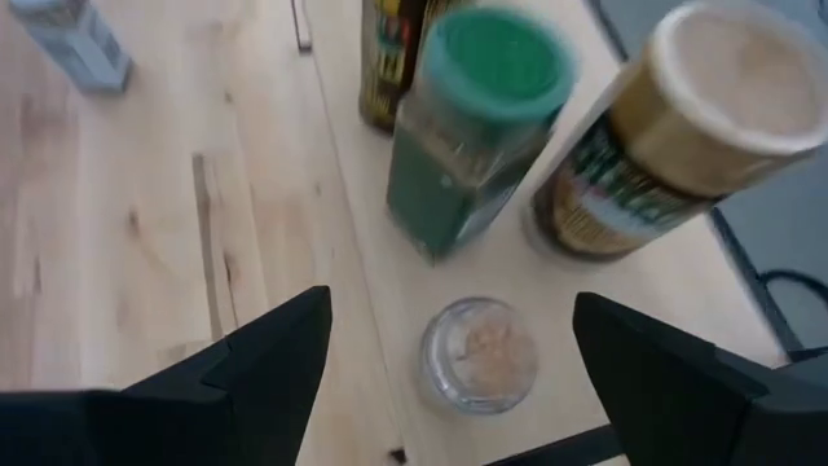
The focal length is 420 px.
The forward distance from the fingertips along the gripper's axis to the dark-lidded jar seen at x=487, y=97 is 2.5 cm.
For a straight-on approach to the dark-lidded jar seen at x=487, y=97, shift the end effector 0.9 cm to the right and 5.1 cm up.
